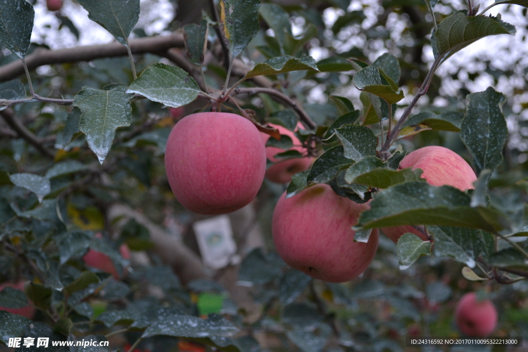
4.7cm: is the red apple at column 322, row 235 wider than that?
Yes.
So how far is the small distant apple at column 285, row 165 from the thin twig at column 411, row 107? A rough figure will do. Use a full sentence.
As the crow flies, the small distant apple at column 285, row 165 to the thin twig at column 411, row 107 is 21cm.
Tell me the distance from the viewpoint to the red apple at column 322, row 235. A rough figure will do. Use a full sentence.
The z-distance from the camera to the red apple at column 322, row 235 is 42cm.
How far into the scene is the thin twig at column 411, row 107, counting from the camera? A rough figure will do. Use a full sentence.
The depth of the thin twig at column 411, row 107 is 39cm.
